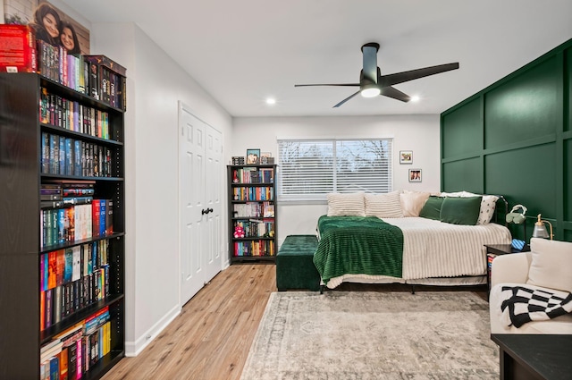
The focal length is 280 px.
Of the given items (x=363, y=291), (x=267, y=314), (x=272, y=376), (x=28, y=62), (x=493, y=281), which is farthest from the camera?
(x=363, y=291)

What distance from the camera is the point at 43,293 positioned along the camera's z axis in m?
1.44

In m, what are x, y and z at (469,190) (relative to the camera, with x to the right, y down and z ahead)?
(2.71, 0.00, 4.14)

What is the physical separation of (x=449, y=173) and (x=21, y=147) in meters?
5.22

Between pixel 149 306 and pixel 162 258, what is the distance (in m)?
0.38

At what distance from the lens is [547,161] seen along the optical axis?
2.77m

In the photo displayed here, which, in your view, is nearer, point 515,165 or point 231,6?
point 231,6

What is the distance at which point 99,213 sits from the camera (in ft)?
6.03

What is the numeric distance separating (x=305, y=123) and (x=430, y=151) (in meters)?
2.26

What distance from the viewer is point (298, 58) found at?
8.84 ft

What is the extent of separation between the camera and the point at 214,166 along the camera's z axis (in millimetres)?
3938

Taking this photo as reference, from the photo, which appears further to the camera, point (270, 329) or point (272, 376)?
point (270, 329)

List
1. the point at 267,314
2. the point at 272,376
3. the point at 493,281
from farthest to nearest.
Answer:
the point at 267,314 > the point at 493,281 > the point at 272,376

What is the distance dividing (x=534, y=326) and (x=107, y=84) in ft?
9.91

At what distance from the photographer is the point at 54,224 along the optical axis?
150 centimetres

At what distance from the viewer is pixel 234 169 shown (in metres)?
4.66

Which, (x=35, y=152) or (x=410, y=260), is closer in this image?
(x=35, y=152)

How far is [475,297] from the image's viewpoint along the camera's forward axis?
3.00 meters

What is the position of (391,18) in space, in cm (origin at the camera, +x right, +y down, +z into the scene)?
(78, -126, 206)

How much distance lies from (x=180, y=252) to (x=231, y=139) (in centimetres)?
260

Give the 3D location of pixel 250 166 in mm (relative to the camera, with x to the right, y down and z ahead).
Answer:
(-585, -385, 4645)

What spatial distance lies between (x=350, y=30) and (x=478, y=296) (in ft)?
9.80

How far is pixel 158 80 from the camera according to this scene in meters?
2.41
